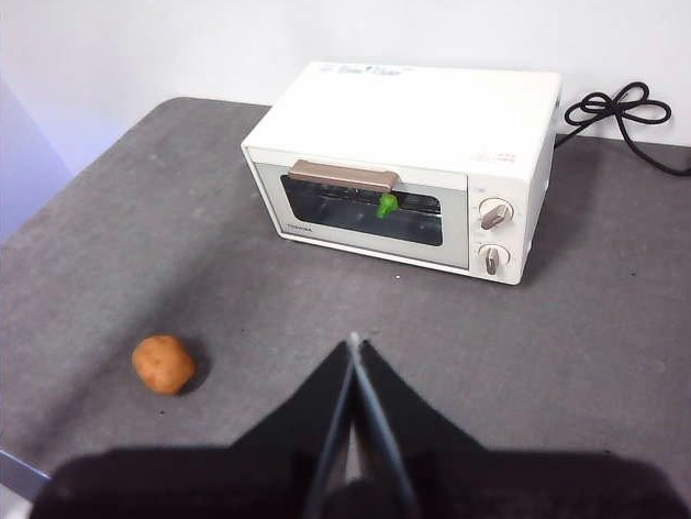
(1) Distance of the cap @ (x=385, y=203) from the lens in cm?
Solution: ~62.4 cm
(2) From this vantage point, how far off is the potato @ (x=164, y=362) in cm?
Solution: ~61.9 cm
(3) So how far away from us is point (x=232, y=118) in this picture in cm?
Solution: ~107.8 cm
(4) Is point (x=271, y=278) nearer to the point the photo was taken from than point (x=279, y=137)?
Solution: Nope
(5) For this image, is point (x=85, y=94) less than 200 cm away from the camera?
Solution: Yep
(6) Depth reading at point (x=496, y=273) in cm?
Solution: ~62.6 cm
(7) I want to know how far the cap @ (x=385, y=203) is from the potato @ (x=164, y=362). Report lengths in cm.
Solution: ~33.7 cm
